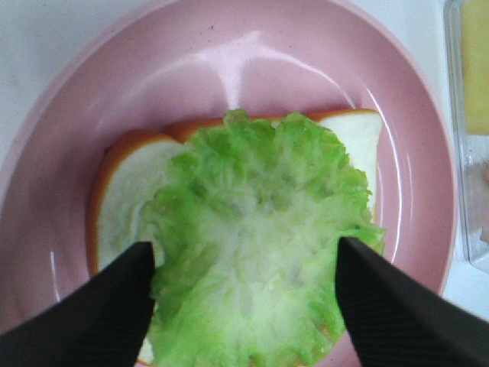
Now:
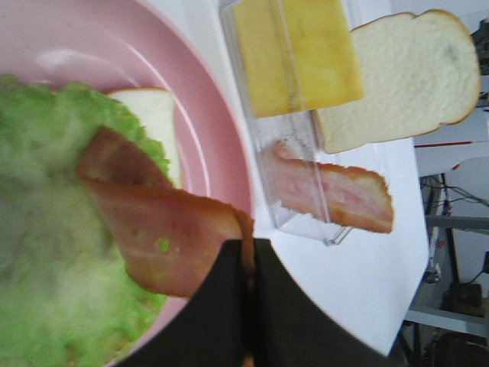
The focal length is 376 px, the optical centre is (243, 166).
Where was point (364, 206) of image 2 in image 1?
out of view
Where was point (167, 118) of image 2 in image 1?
[372, 143]
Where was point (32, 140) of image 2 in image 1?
[250, 169]
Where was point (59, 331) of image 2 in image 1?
[249, 343]
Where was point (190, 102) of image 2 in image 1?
[398, 122]
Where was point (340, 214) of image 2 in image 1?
out of view
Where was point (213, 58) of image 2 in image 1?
[428, 64]
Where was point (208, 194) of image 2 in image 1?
[401, 222]
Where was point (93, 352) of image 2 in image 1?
out of view
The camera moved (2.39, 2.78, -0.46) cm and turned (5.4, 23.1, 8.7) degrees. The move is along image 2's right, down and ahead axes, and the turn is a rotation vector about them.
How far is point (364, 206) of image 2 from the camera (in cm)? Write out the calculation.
In image 1: out of view, so can't triangulate
Estimated depth: about 23.7 cm
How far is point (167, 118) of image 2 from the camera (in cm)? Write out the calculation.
In image 1: (372, 143)
Lens distortion: small
With the camera's turn undone = (372, 143) rotated by (-5.4, -23.1, -8.7) degrees = (214, 172)
Shift in y = 172 - 118 = 54 px
Pixels from centre = 172 - 166 = 6 px
Depth = (focal length * move down - pixels from centre * move ahead) / shift = (376 * 2.78 - 6 * (-0.46)) / 54 = (1045.28 - (-2.76)) / 54 = 1048.04 / 54 = 19.4 cm
